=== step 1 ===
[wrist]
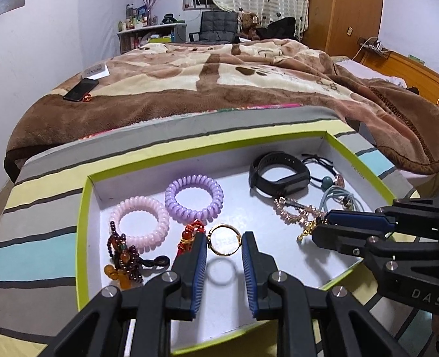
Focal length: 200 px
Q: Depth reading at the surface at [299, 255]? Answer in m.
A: 0.141
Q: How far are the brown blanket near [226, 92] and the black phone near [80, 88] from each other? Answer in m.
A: 0.531
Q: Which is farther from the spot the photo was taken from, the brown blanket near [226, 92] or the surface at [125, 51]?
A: surface at [125, 51]
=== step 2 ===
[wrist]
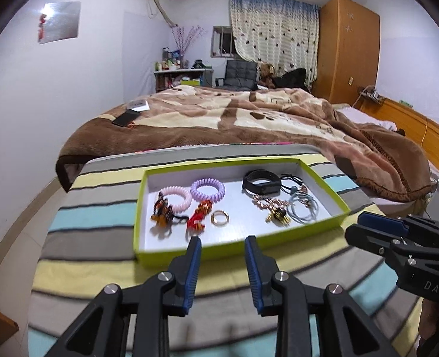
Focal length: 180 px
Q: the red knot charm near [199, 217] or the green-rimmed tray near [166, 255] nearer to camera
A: green-rimmed tray
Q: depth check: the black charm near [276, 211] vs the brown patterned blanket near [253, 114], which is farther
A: brown patterned blanket
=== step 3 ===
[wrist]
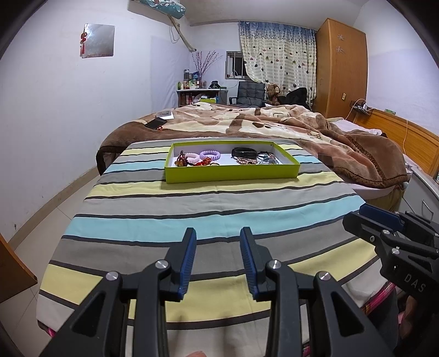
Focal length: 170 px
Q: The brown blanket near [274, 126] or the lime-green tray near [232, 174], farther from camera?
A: brown blanket
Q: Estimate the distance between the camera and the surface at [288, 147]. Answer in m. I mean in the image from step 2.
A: 0.438
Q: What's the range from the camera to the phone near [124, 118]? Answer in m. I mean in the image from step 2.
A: 0.728
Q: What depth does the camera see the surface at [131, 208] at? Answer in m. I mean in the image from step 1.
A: 0.165
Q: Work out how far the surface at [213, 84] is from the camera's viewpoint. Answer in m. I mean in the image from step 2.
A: 2.325
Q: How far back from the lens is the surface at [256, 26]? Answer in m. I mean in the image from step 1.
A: 1.770
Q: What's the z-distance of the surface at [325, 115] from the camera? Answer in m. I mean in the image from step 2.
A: 1.082
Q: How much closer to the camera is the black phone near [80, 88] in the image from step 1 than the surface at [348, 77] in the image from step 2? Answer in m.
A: 0.808
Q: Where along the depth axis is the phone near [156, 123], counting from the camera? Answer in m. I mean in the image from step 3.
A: 0.923
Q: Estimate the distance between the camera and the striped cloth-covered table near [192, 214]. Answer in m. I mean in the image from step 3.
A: 0.242
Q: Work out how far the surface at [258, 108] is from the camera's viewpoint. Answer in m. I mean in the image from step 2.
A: 1.025
